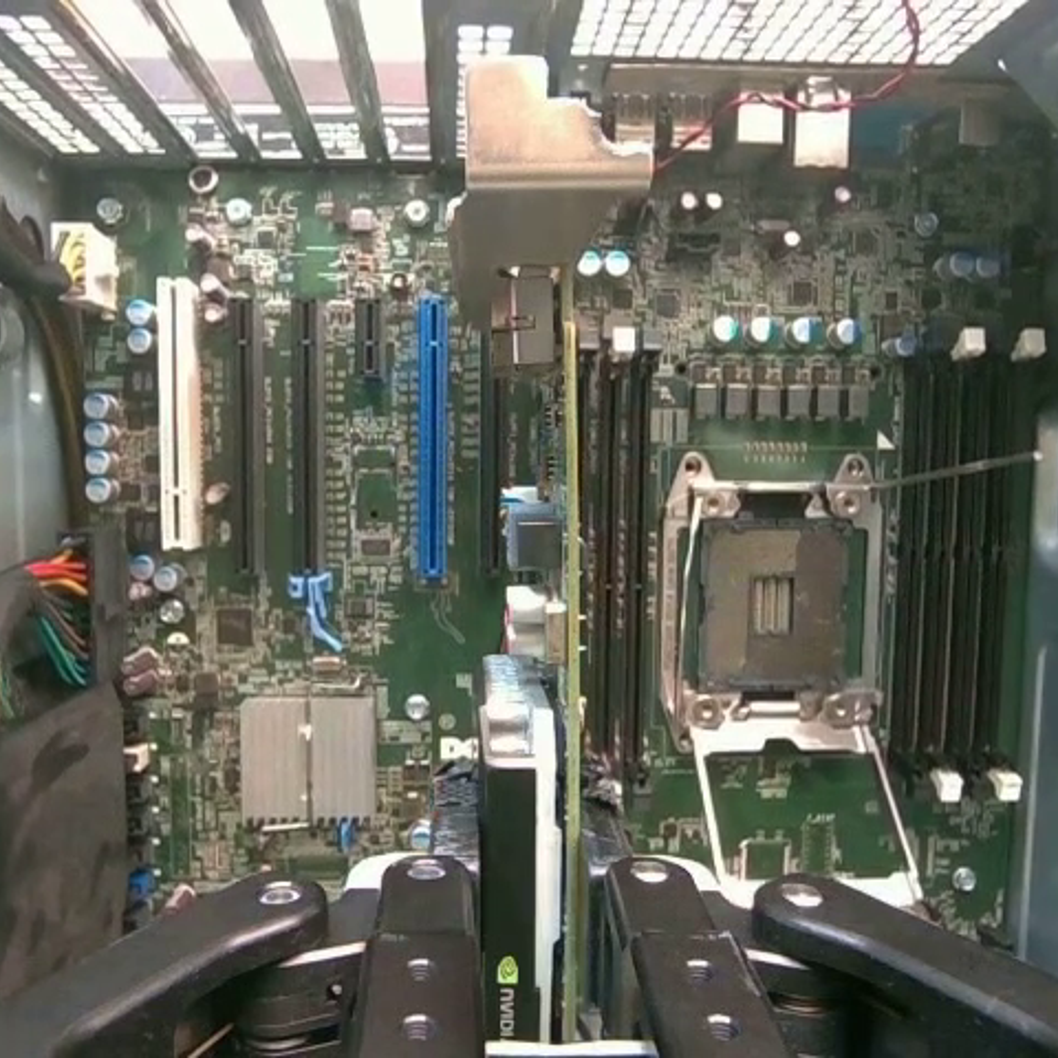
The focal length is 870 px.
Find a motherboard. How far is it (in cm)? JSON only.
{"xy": [322, 474], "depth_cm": 28.9}
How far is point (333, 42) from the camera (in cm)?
20.1
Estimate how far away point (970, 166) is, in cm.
28.8
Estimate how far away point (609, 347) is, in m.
0.282
